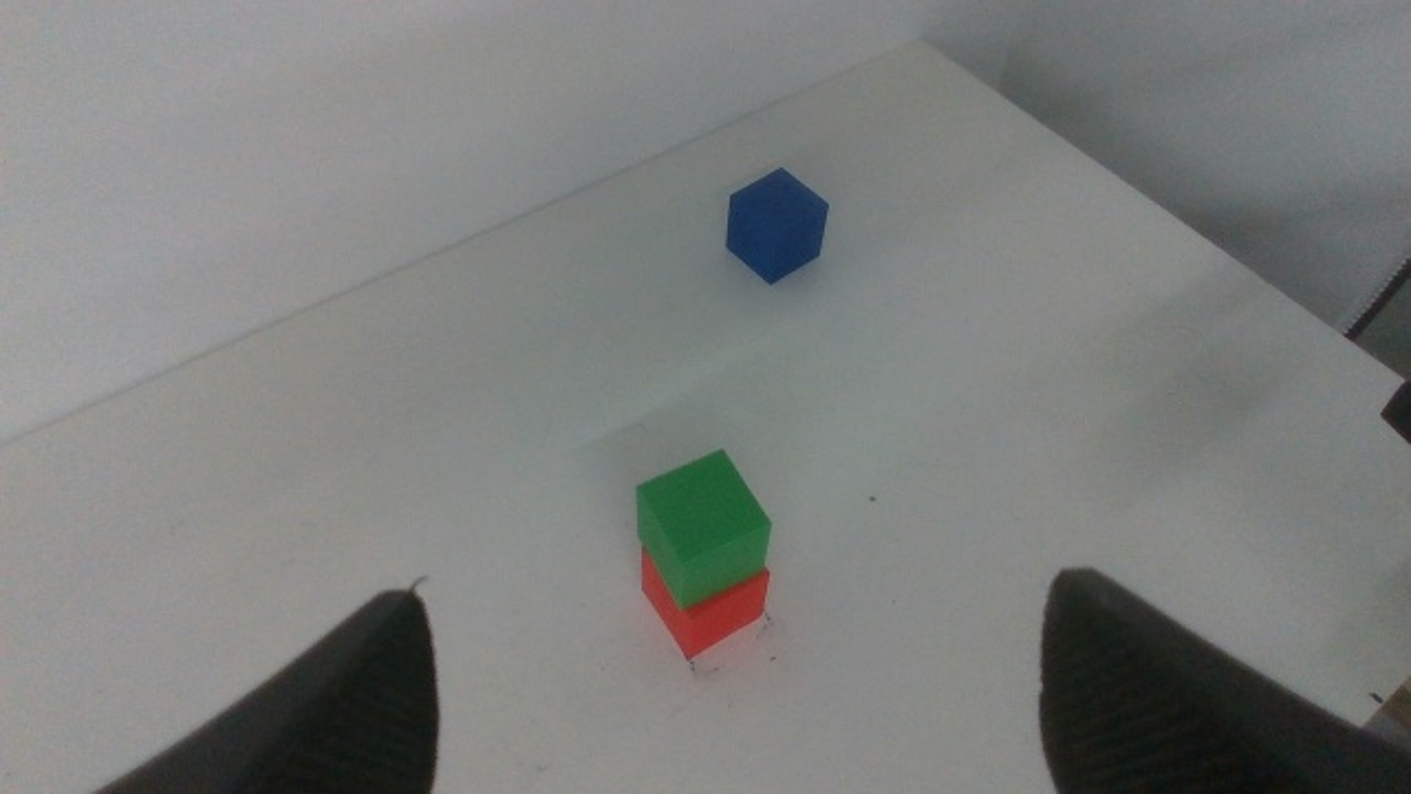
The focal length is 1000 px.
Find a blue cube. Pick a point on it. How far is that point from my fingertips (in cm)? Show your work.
Where the fingertips would meet: at (738, 657), depth ≈ 11.9 cm
Blue cube: at (777, 208), depth ≈ 70.7 cm
Forward = object depth − fingertip depth = 70.7 − 11.9 = 58.8 cm
Right of the fingertips ≈ 4.7 cm
Down from the fingertips ≈ -16.5 cm
Total distance = √(forward² + right² + down²) = √(58.8² + 4.7² + (-16.5)²) = 61.3 cm
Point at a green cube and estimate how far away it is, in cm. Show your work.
Pixel: (702, 521)
Opposite edges: (674, 470), (732, 584)
Size in the image = √((732 − 674)² + (584 − 470)²) = 128 px
Actual size ≈ 6.5 cm
Distance from the camera = focal length × actual size ÷ size in the image = 1000 × 6.5 ÷ 128 = 50.8 cm
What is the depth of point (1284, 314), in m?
0.72
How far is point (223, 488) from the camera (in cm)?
61.3
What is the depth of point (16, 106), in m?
0.51
